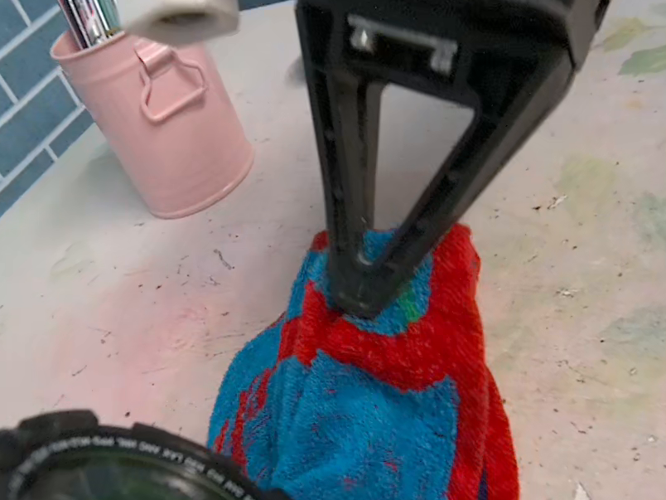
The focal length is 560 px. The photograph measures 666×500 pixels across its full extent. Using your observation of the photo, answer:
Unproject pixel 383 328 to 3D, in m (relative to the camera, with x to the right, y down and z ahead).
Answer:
(0.014, 0.022, 0.155)

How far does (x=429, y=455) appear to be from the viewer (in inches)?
5.69

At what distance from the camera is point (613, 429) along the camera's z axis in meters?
0.20

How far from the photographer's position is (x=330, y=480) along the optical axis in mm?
143

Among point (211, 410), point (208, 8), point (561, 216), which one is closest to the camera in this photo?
point (208, 8)

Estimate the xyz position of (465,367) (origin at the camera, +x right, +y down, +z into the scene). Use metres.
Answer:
(0.035, 0.030, 0.147)

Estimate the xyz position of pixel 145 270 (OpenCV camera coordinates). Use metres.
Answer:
(-0.125, 0.015, 0.364)

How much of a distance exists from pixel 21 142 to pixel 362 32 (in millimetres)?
539

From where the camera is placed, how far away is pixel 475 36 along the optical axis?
0.12 meters

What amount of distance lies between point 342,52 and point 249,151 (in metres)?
0.28

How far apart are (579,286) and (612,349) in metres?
0.03

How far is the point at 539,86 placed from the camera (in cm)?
11.9

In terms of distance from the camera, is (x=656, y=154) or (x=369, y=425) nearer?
(x=369, y=425)

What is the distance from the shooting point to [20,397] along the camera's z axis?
31.3cm

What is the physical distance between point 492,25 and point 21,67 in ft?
1.90

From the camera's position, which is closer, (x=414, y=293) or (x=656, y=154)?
(x=414, y=293)

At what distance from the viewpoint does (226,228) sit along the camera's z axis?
14.48 inches

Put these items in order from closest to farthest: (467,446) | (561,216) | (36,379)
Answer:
(467,446)
(561,216)
(36,379)

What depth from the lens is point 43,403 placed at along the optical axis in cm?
30.1

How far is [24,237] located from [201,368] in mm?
271

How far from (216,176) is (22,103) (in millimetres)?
308

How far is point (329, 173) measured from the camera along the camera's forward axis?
15.6 centimetres

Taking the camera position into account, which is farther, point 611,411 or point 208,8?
point 611,411
